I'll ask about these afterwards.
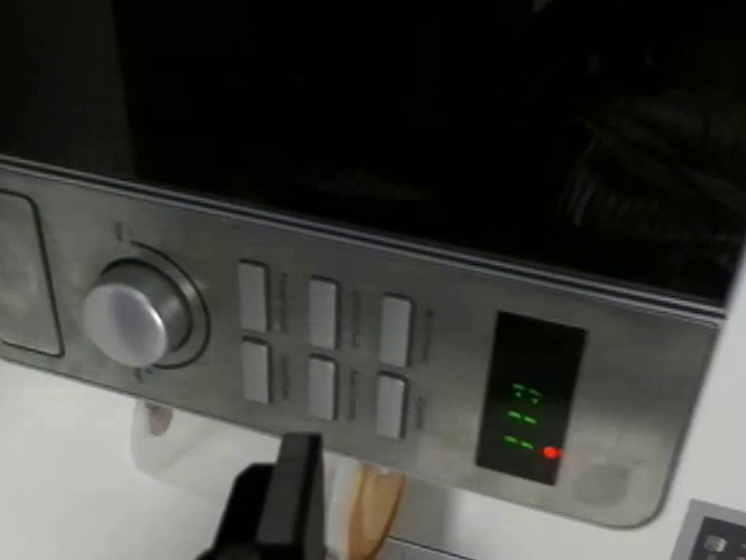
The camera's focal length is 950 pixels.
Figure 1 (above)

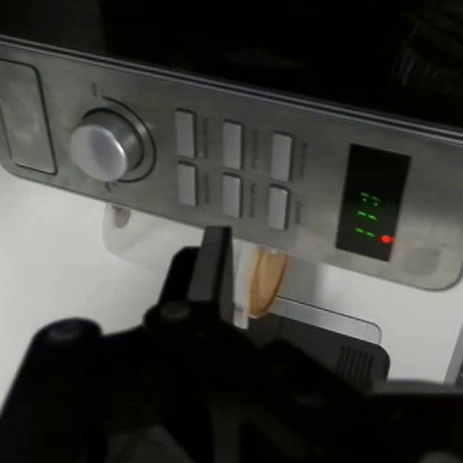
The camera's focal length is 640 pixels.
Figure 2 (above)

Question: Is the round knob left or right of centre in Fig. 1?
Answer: left

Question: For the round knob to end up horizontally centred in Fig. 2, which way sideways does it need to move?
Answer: right

